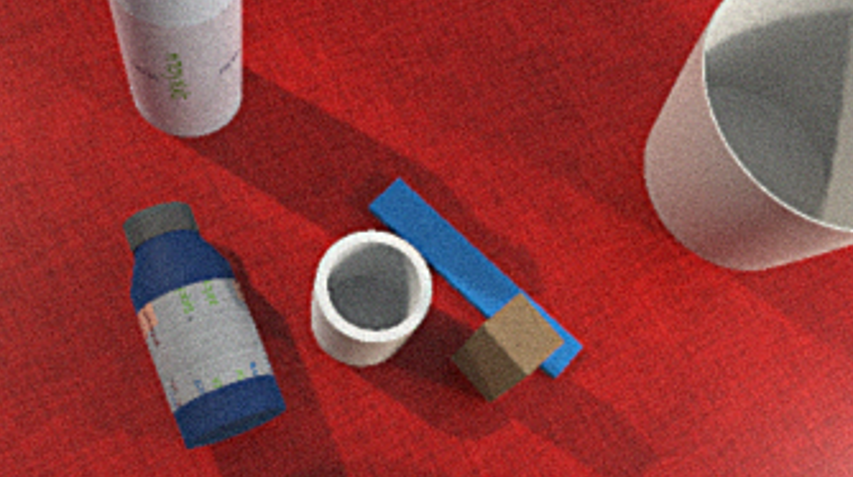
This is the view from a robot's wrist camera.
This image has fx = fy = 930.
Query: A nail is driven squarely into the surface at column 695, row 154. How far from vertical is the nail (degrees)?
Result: 82
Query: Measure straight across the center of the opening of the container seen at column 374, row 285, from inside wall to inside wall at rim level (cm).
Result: 4
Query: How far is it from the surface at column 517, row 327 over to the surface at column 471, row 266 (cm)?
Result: 8
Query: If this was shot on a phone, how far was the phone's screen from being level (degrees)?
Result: 22
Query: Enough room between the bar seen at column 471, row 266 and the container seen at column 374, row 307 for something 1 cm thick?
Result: yes
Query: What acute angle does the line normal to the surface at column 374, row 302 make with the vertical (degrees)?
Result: 0
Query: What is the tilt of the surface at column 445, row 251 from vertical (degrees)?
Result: 89
